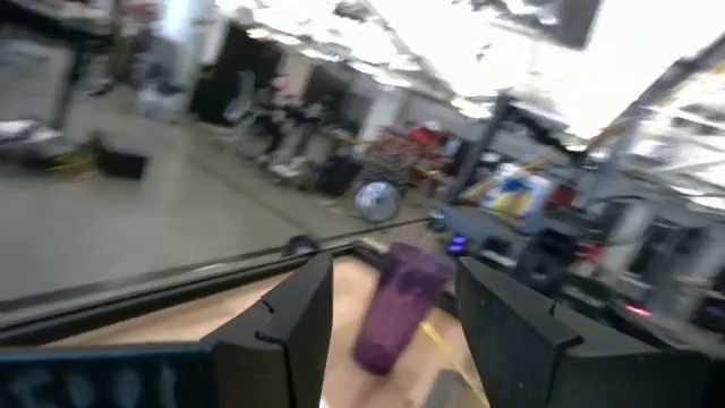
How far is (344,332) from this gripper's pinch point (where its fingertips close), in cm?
33.8

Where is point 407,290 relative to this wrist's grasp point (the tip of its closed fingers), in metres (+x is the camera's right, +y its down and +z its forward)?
(0.037, 0.076, 0.309)

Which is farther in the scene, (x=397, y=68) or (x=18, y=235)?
(x=397, y=68)

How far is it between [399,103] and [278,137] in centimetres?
139.0

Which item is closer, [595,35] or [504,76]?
[595,35]

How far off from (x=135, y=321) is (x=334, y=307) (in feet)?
0.70

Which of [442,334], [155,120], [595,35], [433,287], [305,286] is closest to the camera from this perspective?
[305,286]

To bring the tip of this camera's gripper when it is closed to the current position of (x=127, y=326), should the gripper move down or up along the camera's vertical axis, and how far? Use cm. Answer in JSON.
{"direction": "down", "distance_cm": 8.8}

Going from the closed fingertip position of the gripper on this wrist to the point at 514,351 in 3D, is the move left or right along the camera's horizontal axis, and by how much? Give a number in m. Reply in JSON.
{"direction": "right", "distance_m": 0.020}

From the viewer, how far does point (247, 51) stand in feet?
12.49

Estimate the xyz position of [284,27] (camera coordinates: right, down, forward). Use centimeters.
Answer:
(-86.1, -191.3, 389.1)

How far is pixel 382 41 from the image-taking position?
3937 millimetres

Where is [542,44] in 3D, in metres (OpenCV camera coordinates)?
(1.730, -1.593, 3.569)

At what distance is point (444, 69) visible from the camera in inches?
156.50

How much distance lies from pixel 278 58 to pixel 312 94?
0.51m

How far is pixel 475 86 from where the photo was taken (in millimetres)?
3962

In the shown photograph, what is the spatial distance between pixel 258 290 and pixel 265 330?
39.9 cm

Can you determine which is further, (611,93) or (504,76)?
(504,76)

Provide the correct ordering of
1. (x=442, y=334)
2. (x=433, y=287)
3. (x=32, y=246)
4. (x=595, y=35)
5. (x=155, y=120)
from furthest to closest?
(x=155, y=120) > (x=595, y=35) > (x=32, y=246) > (x=442, y=334) > (x=433, y=287)

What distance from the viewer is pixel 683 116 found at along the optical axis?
314.8 centimetres

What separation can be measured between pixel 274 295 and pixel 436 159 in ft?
13.46

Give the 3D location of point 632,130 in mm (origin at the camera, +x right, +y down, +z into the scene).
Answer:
(710, -203, 966)

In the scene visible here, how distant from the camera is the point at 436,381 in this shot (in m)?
0.40

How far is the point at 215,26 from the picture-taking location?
367.0 centimetres

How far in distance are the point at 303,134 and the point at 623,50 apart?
3.11 metres

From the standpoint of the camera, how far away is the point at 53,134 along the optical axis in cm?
231.5

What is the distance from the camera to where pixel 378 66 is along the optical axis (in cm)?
401.2
